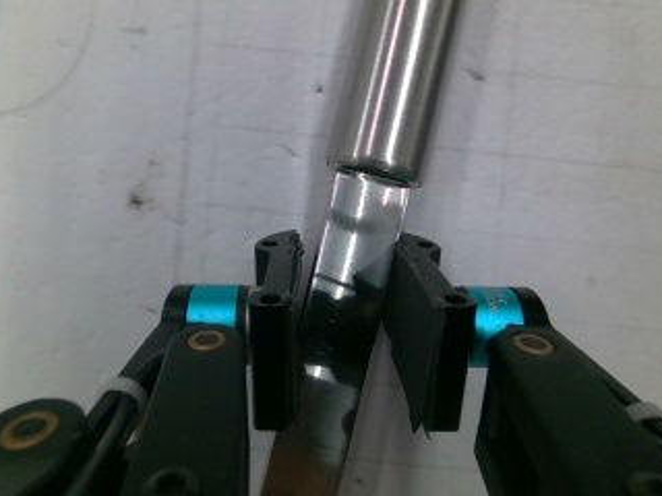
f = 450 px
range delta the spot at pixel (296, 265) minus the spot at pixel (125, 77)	-2.1 cm
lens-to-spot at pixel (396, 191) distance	9.3 cm
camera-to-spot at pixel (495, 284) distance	11.4 cm
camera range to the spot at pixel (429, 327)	7.3 cm
